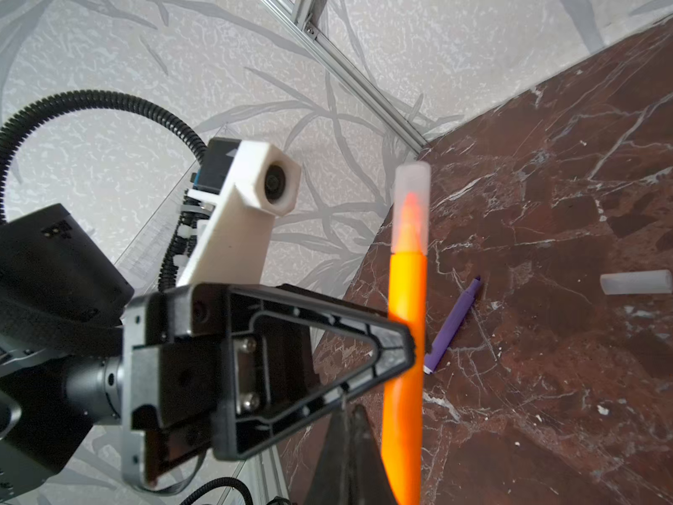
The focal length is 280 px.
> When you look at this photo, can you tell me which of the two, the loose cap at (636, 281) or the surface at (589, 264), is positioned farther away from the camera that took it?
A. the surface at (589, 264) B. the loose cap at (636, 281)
A
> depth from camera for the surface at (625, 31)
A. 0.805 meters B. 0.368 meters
B
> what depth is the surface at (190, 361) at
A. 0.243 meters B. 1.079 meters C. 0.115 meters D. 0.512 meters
C
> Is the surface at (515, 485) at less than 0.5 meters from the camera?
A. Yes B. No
A
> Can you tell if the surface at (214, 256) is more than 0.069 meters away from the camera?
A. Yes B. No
A
